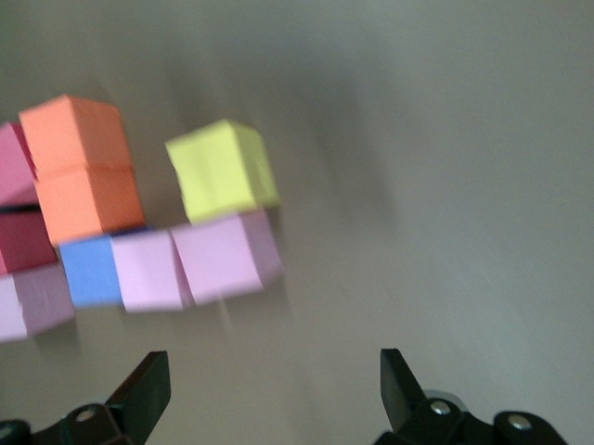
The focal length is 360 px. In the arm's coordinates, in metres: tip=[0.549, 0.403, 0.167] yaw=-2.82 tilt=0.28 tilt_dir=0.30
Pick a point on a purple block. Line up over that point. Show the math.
Purple block: pixel (153, 283)
Spot straight below the gripper: (337, 270)
Gap right in the image ≈ -0.144 m
Gap up in the image ≈ -0.005 m
Image right, in the arm's axes = (cos(yaw), sin(yaw)) = (cos(-2.82), sin(-2.82)) = (-0.949, -0.316)
Image up, in the arm's axes = (-sin(yaw), cos(yaw)) = (0.316, -0.949)
Move = gap right * image right + gap up * image up = -0.144 * (-0.949, -0.316) + (-0.005) * (0.316, -0.949) = (0.135, 0.050) m
Target = tip + move = (0.549, 0.403) + (0.135, 0.050) = (0.684, 0.453) m
Length of the move = sqrt(0.135^2 + 0.050^2) = 0.144 m
Lined up already (within 0.02 m)? 0.144 >= 0.02, so no
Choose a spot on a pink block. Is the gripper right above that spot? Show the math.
Pink block: pixel (229, 257)
Spot straight below the gripper: (337, 270)
Gap right in the image ≈ -0.074 m
Gap up in the image ≈ 0.021 m
Image right, in the arm's axes = (cos(yaw), sin(yaw)) = (cos(-2.82), sin(-2.82)) = (-0.949, -0.316)
Image up, in the arm's axes = (-sin(yaw), cos(yaw)) = (0.316, -0.949)
Move = gap right * image right + gap up * image up = -0.074 * (-0.949, -0.316) + 0.021 * (0.316, -0.949) = (0.077, 0.003) m
Target = tip + move = (0.549, 0.403) + (0.077, 0.003) = (0.626, 0.406) m
Length of the move = sqrt(0.077^2 + 0.003^2) = 0.077 m
Lined up (within 0.02 m)? 0.077 >= 0.02, so no
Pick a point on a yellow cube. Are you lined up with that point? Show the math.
Yellow cube: pixel (219, 159)
Spot straight below the gripper: (337, 270)
Gap right in the image ≈ -0.082 m
Gap up in the image ≈ 0.097 m
Image right, in the arm's axes = (cos(yaw), sin(yaw)) = (cos(-2.82), sin(-2.82)) = (-0.949, -0.316)
Image up, in the arm's axes = (-sin(yaw), cos(yaw)) = (0.316, -0.949)
Move = gap right * image right + gap up * image up = -0.082 * (-0.949, -0.316) + 0.097 * (0.316, -0.949) = (0.108, -0.066) m
Target = tip + move = (0.549, 0.403) + (0.108, -0.066) = (0.657, 0.337) m
Length of the move = sqrt(0.108^2 + (-0.066)^2) = 0.127 m
Lined up (within 0.02 m)? 0.127 >= 0.02, so no
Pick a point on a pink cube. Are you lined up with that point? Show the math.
Pink cube: pixel (17, 176)
Spot straight below the gripper: (337, 270)
Gap right in the image ≈ -0.288 m
Gap up in the image ≈ 0.087 m
Image right, in the arm's axes = (cos(yaw), sin(yaw)) = (cos(-2.82), sin(-2.82)) = (-0.949, -0.316)
Image up, in the arm's axes = (-sin(yaw), cos(yaw)) = (0.316, -0.949)
Move = gap right * image right + gap up * image up = -0.288 * (-0.949, -0.316) + 0.087 * (0.316, -0.949) = (0.301, 0.008) m
Target = tip + move = (0.549, 0.403) + (0.301, 0.008) = (0.850, 0.411) m
Length of the move = sqrt(0.301^2 + 0.008^2) = 0.301 m
Lined up (within 0.02 m)? 0.301 >= 0.02, so no
